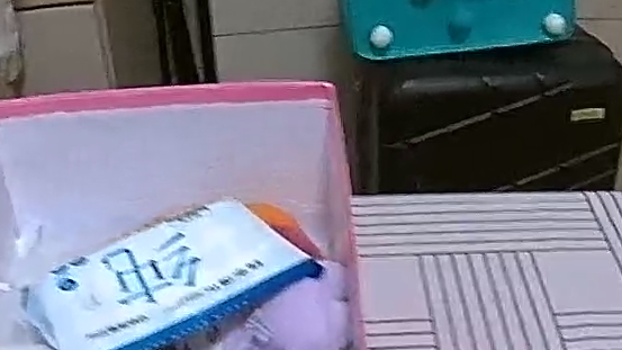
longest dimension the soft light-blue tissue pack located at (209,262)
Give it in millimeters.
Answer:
115 mm or so.
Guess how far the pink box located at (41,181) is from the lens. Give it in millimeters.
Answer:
I'd estimate 498 mm.
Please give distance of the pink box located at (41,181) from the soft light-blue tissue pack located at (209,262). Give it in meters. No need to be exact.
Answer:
Somewhere around 0.17 m.
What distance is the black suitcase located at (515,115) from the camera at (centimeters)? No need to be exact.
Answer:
About 102 cm.
